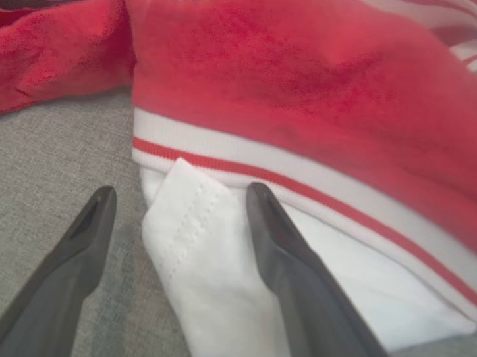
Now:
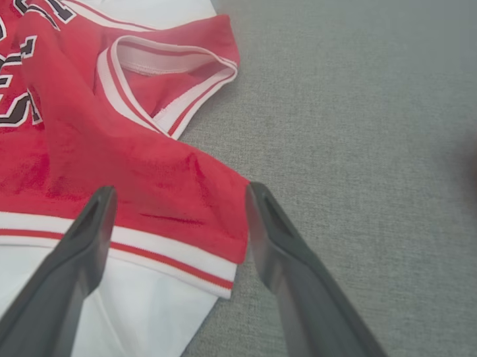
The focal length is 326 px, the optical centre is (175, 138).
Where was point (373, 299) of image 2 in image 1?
out of view
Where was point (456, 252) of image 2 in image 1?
out of view
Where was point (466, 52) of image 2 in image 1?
out of view
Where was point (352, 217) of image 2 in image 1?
out of view
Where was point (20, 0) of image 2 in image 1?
out of view
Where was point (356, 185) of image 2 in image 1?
out of view
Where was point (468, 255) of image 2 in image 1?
out of view
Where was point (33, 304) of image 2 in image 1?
on the gripper
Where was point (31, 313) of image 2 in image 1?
on the gripper
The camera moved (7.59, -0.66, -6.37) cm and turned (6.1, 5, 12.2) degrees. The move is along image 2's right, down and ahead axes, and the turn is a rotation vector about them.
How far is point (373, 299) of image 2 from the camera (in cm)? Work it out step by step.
Same point in image 1: out of view, so can't triangulate
Depth ≈ 14.2 cm
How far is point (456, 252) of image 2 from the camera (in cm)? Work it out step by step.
Same point in image 1: out of view, so can't triangulate
Depth ≈ 15.0 cm
